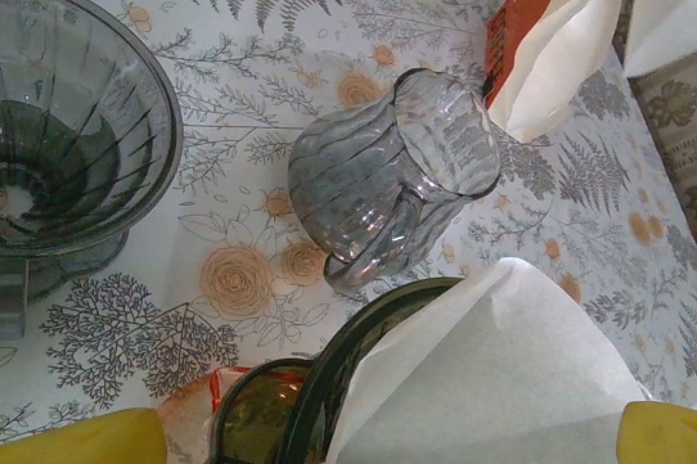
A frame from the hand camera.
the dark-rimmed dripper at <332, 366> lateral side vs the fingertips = left
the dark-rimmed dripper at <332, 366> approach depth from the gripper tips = 0.01 m
